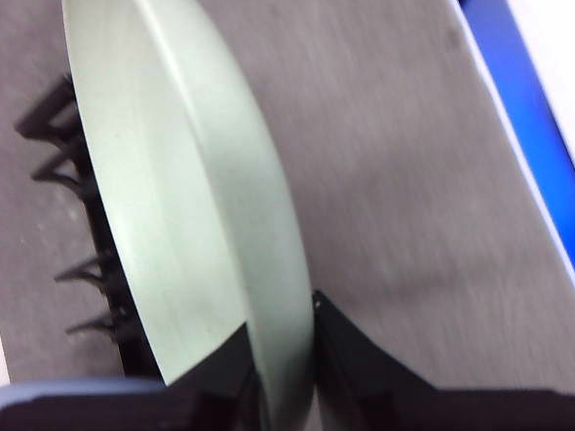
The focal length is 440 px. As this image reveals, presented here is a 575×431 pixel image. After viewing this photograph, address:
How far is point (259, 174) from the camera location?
87mm

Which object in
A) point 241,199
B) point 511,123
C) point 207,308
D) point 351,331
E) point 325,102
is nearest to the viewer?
point 241,199

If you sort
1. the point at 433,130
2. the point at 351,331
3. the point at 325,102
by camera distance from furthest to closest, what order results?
the point at 325,102, the point at 433,130, the point at 351,331

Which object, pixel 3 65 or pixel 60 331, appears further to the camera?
pixel 3 65

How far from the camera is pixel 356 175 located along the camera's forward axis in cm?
35.9

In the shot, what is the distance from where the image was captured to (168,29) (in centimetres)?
8.0

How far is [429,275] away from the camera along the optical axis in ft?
1.076

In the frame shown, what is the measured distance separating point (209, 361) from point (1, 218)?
2.497 ft

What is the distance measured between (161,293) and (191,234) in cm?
4.5

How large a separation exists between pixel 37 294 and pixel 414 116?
596 mm

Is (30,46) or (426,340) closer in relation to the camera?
(426,340)

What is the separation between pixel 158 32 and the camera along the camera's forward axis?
7.9cm

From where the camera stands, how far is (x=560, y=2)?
279mm

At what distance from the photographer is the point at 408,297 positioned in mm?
337

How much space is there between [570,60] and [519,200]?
0.304 feet

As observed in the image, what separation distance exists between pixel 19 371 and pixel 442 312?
67.4 centimetres

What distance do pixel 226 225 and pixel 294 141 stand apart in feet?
1.047

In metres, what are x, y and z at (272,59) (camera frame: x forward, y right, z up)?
(0.401, -0.014, 0.140)

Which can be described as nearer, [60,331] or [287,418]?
[287,418]

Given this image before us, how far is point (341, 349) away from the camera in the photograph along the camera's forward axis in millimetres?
94

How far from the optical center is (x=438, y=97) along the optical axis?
0.321 m

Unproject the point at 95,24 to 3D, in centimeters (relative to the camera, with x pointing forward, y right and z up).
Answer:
(16.6, -7.0, 7.0)

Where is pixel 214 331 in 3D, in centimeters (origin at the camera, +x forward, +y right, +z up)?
(18.3, -3.0, -4.8)
